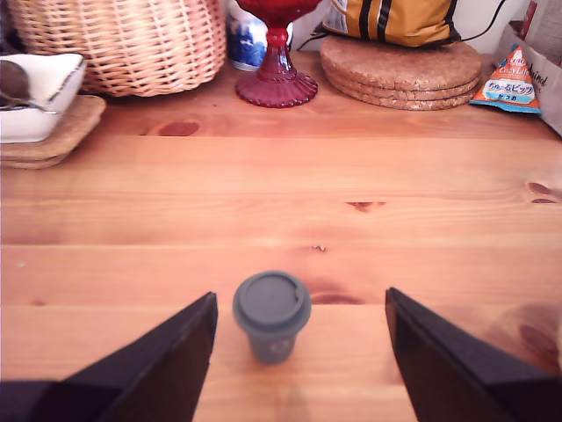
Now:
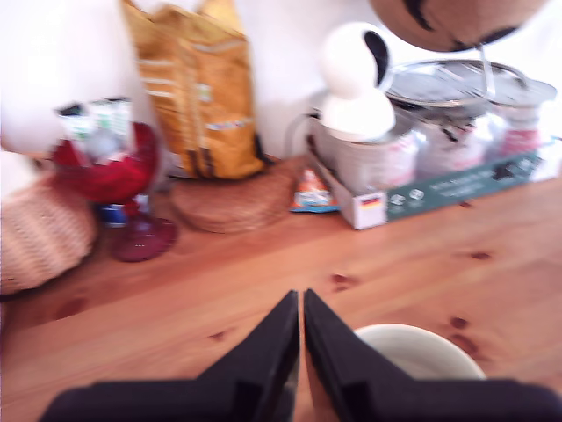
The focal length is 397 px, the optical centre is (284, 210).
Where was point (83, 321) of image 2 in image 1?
[193, 145]
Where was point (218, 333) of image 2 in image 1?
[360, 203]
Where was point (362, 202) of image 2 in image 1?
out of view
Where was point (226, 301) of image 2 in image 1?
[374, 172]
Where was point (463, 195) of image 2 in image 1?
out of view
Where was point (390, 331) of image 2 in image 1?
out of view
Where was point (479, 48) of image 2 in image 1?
out of view
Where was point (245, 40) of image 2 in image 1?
out of view
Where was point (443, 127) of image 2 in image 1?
out of view
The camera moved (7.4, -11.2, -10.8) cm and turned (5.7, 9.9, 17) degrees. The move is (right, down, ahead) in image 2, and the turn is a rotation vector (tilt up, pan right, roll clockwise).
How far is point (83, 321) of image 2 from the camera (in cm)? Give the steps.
Same point in image 1: (193, 145)
Lens distortion: small
With the camera's turn undone = (193, 145) rotated by (-5.7, -9.9, -17) degrees = (109, 223)
Parallax in y = 223 − 321 = -98 px
Pixels from centre = 223 − 210 = 13 px
Depth = (focal length × move down − pixels from centre × move ahead) / parallax = (397 × (-11.2) − 13 × (-10.8)) / (-98) = (-4446.4 − (-140.4)) / (-98) = -4306 / (-98) = 43.9 cm
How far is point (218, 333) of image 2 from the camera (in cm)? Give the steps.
Same point in image 1: (360, 203)
Lens distortion: small
With the camera's turn undone = (360, 203) rotated by (-5.7, -9.9, -17) degrees = (292, 230)
Parallax in y = 230 − 333 = -103 px
Pixels from centre = 230 − 210 = 20 px
Depth = (focal length × move down − pixels from centre × move ahead) / parallax = (397 × (-11.2) − 20 × (-10.8)) / (-103) = (-4446.4 − (-216)) / (-103) = -4230.4 / (-103) = 41.1 cm
